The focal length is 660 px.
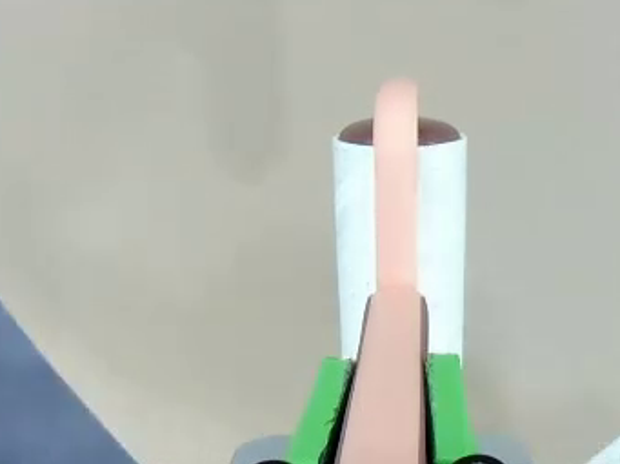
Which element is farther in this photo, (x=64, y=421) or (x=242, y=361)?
(x=64, y=421)

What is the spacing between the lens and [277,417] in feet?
1.552

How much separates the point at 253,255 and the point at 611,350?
0.945 ft

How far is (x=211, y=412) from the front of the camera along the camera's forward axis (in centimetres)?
47.0

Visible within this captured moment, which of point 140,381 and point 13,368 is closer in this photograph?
point 140,381

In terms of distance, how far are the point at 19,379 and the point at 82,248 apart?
1.061 metres

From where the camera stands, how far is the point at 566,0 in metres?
0.433

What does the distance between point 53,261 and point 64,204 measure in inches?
1.62

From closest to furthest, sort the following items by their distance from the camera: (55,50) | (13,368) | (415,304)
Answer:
(415,304), (55,50), (13,368)

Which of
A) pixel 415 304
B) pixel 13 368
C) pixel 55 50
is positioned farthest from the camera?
pixel 13 368

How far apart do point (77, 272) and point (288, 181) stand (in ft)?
0.533

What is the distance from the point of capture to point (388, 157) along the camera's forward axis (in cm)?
16.8

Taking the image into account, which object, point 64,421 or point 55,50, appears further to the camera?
point 64,421

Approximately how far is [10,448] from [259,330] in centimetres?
119.3

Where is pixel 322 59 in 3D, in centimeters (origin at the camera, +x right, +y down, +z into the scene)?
(0.7, -11.5, 43.2)

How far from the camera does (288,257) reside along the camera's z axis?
17.85 inches

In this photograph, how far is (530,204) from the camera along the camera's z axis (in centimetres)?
45.6

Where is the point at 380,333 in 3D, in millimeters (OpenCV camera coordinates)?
(16, 24, 151)

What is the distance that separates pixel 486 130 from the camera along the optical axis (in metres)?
0.446

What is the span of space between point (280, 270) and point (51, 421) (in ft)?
3.707

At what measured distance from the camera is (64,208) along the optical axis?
44.0 centimetres

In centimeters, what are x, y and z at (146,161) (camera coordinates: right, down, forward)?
(-11.1, -4.7, 43.7)

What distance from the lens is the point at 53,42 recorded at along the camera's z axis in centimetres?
41.9
